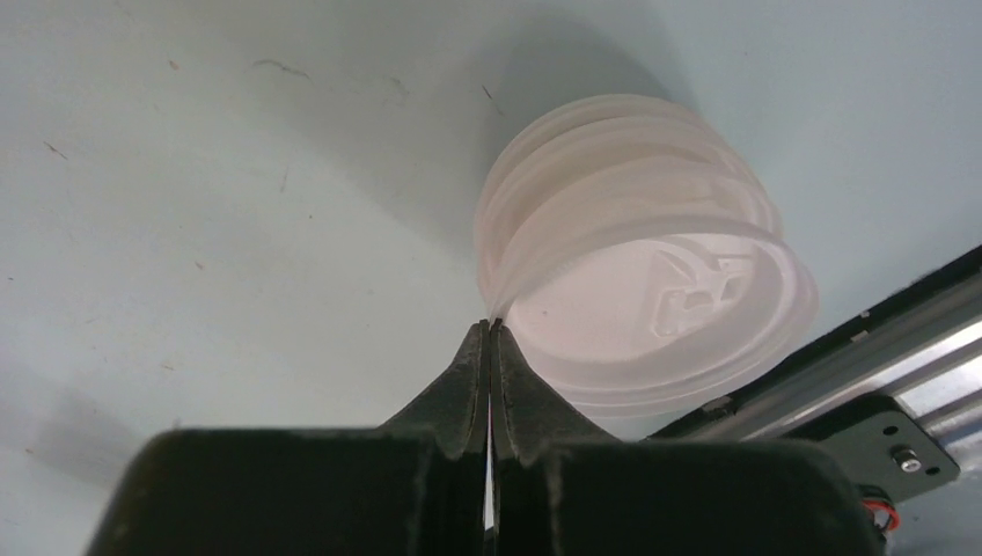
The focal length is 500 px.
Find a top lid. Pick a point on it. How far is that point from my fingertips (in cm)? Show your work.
Where the fingertips would meet: at (489, 335), depth ≈ 14.9 cm
Top lid: at (683, 312), depth ≈ 16.5 cm
Forward = object depth - fingertip depth = 16.5 - 14.9 = 1.6 cm
Right of the fingertips ≈ 6.4 cm
Down from the fingertips ≈ -0.6 cm
Straight-line distance = sqrt(forward^2 + right^2 + down^2) = sqrt(1.6^2 + 6.4^2 + (-0.6)^2) = 6.6 cm
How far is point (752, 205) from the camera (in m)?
0.145
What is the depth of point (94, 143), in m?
0.196
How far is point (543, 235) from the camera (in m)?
0.146
